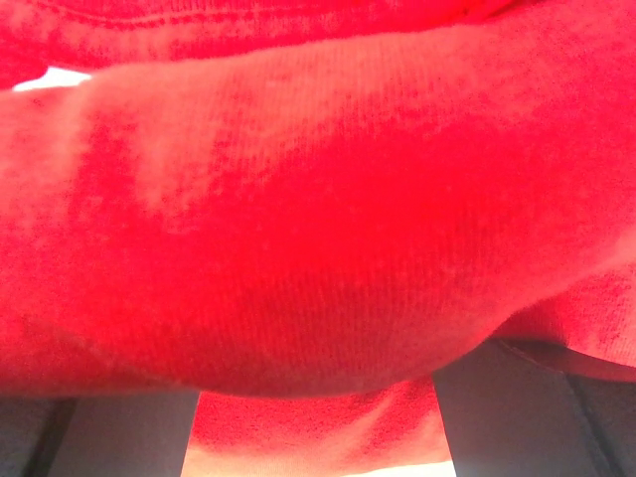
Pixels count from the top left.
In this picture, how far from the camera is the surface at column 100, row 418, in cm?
Approx. 7.2 cm.

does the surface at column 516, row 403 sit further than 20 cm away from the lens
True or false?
False.

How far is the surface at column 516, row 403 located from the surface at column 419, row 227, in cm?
Approx. 4.3 cm.

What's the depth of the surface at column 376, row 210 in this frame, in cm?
Approx. 6.3 cm.

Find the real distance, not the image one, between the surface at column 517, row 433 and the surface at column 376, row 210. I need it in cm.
Approx. 5.4 cm.

